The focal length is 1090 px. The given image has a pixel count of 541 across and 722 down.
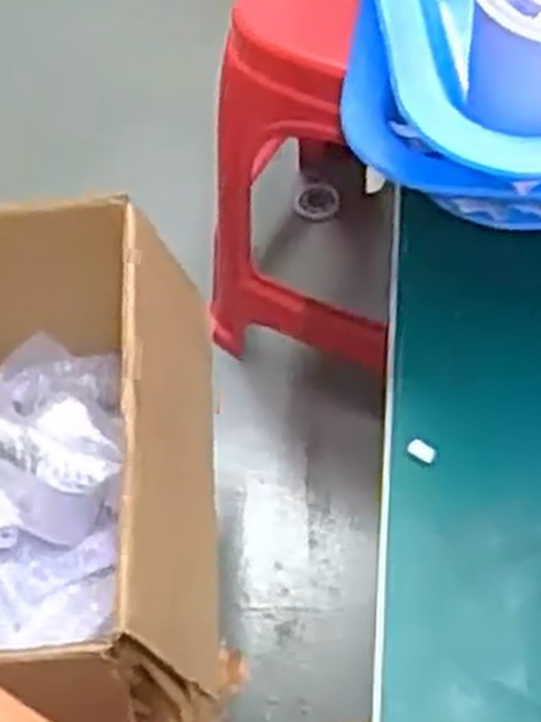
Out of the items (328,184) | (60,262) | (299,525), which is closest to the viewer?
(60,262)

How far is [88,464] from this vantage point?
965 millimetres

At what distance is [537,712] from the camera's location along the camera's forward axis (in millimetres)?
322

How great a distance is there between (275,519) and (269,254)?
1.376 feet

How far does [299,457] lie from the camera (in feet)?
4.03

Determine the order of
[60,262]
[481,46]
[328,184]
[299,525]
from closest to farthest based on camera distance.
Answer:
[481,46] < [60,262] < [299,525] < [328,184]

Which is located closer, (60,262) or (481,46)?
(481,46)

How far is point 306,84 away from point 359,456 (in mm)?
450

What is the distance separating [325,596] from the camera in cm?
113.8

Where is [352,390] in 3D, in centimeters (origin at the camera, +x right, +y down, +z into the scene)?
(9.3, 3.2, 124.2)

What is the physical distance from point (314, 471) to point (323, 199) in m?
0.37

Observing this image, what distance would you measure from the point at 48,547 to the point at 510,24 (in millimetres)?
788

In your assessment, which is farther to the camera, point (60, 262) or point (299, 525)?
point (299, 525)

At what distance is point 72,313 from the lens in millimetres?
1082

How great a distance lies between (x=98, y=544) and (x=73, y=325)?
0.23m

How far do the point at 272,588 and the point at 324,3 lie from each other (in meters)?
0.59

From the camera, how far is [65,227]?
0.98 m

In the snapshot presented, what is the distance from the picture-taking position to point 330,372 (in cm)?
125.2

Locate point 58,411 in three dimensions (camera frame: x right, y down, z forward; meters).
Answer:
(-0.200, 0.047, 1.033)

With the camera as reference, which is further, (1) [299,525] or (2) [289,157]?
(2) [289,157]

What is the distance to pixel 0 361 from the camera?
3.741ft

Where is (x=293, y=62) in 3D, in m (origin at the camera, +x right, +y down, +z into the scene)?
(0.019, -0.252, 0.906)

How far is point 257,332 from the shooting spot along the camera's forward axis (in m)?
1.27
